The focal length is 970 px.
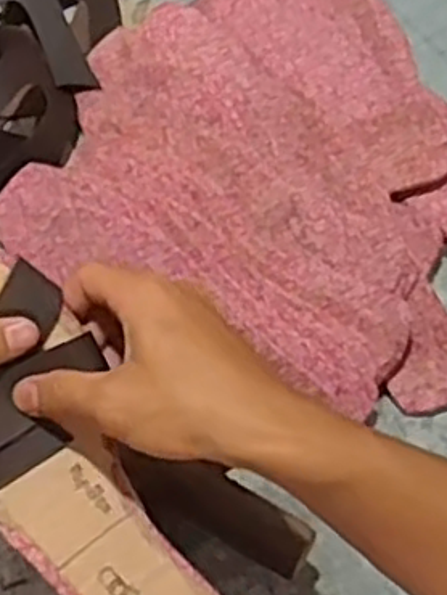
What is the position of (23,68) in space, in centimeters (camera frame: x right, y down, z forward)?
(-14.5, -16.6, 68.4)

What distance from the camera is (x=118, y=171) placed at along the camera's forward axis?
0.65m

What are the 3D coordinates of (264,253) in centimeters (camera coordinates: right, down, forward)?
(2.7, -3.0, 65.3)

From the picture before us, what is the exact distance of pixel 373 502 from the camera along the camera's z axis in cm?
39.4

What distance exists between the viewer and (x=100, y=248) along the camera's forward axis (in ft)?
2.14

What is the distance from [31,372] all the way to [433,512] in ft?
0.61

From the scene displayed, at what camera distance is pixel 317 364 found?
633mm

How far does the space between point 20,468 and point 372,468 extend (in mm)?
160

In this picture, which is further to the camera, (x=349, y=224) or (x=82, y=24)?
(x=82, y=24)

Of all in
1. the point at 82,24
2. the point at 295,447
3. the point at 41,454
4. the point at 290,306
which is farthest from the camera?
the point at 82,24

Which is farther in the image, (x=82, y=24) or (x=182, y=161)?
(x=82, y=24)

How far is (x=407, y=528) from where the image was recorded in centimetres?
39.4

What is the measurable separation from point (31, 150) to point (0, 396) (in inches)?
11.10

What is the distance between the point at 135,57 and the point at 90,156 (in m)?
0.09

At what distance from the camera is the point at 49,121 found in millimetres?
687

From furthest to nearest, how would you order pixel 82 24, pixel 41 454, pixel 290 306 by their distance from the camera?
1. pixel 82 24
2. pixel 290 306
3. pixel 41 454

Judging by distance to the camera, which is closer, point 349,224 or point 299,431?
point 299,431

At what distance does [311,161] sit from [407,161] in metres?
0.07

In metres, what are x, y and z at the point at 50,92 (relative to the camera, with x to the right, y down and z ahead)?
(-0.125, -0.149, 0.687)

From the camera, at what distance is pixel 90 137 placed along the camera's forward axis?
0.69 m

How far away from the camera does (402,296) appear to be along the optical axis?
655 millimetres

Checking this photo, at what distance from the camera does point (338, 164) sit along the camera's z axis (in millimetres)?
680

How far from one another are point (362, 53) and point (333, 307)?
20.8cm
